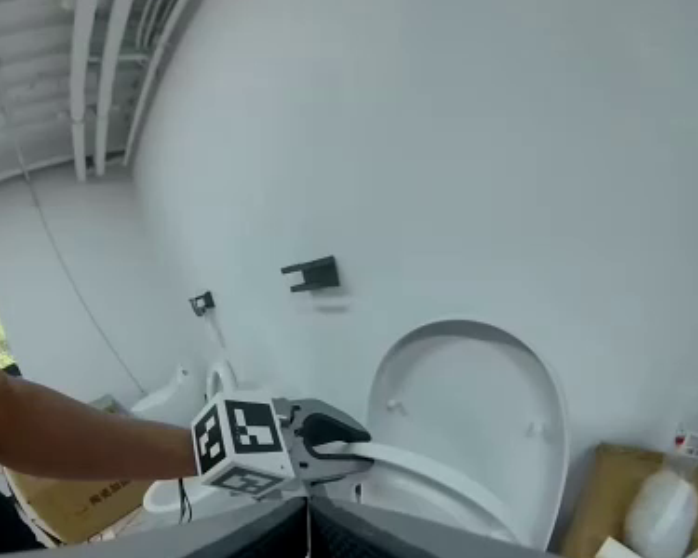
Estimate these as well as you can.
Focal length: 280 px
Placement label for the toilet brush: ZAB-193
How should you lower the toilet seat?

Slowly, keeping a firm grip on its edge

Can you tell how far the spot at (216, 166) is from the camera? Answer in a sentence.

It's 122.3 centimeters away.

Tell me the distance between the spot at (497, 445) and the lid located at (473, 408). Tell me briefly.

Roughly 7.6 centimeters.

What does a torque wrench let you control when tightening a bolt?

How much turning force is applied

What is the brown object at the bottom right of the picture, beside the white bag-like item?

It looks like a cardboard box.

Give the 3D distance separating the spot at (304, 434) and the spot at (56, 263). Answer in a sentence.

That's roughly 280.1 centimeters.

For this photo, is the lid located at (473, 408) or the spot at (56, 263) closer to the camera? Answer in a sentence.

Pretty sure it's the lid located at (473, 408).

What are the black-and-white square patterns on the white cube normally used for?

Visual tracking by a camera

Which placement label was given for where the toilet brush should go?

The toilet brush should go to the place labelled ZAB-193.

